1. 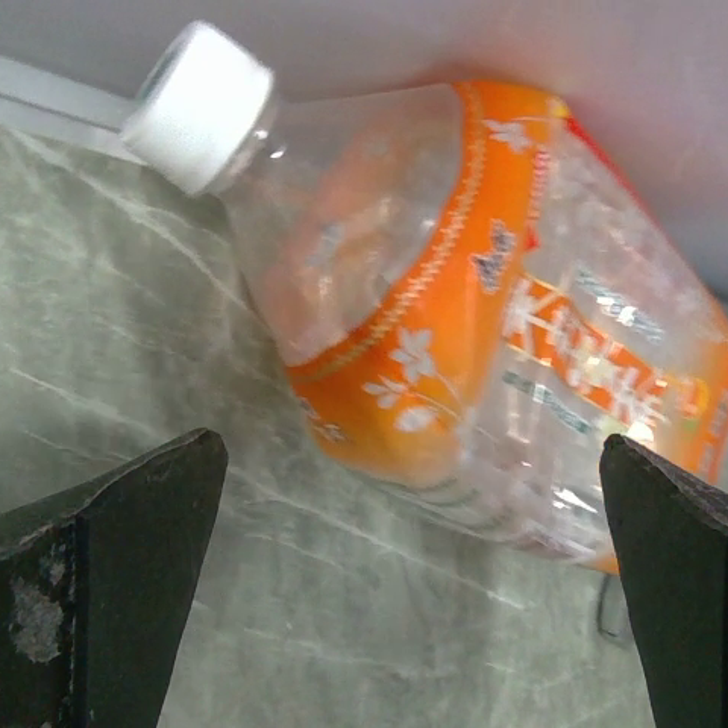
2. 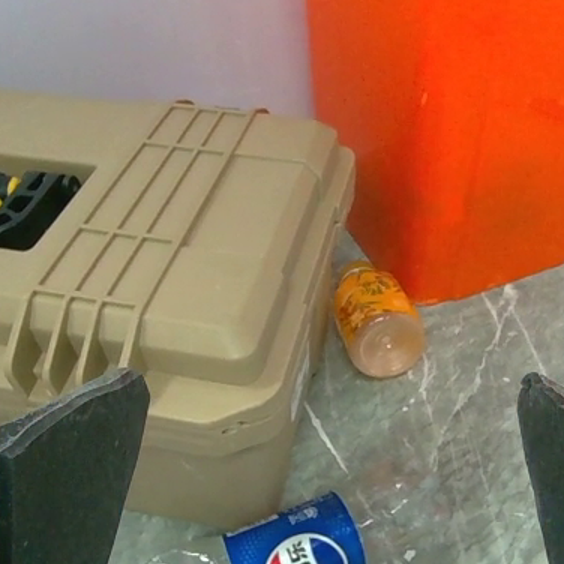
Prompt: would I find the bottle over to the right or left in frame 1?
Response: right

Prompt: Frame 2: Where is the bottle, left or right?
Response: right

